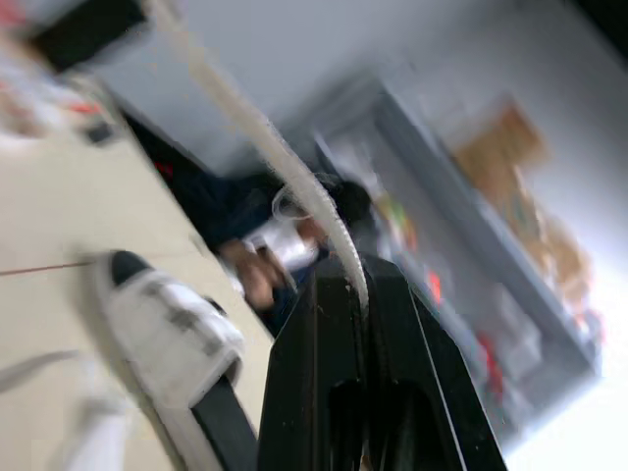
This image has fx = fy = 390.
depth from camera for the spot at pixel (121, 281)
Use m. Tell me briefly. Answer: From the lens, the spot at pixel (121, 281) is about 0.315 meters away.
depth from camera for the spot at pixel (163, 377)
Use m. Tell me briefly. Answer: From the lens, the spot at pixel (163, 377) is about 0.295 meters away.
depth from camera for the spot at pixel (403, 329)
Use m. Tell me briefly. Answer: From the lens, the spot at pixel (403, 329) is about 0.065 meters away.
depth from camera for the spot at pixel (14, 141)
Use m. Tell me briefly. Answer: From the lens, the spot at pixel (14, 141) is about 0.387 meters away.
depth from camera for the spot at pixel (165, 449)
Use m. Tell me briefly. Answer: From the lens, the spot at pixel (165, 449) is about 0.278 meters away.
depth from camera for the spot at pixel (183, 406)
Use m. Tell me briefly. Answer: From the lens, the spot at pixel (183, 406) is about 0.292 meters away.
